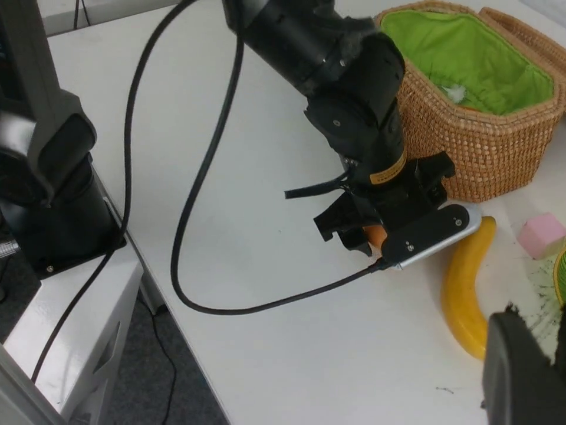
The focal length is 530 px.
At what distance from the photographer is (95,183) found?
1.938 ft

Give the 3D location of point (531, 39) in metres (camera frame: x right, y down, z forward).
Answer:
(0.379, -0.265, 0.795)

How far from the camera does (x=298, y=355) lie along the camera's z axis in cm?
52.1

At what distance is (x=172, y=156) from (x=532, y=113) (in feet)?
1.46

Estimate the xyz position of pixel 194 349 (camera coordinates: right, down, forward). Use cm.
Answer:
(-8.6, 13.4, 53.2)

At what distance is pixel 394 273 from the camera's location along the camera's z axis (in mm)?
581

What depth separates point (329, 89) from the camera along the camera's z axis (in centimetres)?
39.3

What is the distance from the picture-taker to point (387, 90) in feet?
1.35

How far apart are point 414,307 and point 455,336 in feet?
0.17

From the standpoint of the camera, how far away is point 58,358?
57.6 cm

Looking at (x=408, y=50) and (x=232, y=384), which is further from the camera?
(x=408, y=50)

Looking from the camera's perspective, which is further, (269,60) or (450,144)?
(450,144)

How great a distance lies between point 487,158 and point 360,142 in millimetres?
231

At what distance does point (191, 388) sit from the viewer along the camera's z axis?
127.4 cm

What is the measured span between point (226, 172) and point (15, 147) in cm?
26.7

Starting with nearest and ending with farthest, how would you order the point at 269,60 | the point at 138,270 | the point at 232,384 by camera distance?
the point at 269,60
the point at 232,384
the point at 138,270

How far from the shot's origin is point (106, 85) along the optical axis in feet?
2.73

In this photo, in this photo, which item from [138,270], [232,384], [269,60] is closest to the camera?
[269,60]

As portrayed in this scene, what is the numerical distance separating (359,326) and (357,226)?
104mm

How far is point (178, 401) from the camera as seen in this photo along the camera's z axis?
125.3 cm

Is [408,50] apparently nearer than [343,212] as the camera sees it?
No

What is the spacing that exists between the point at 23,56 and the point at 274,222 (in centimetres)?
30.3

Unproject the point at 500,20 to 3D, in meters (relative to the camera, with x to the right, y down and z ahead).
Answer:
(0.315, -0.279, 0.760)
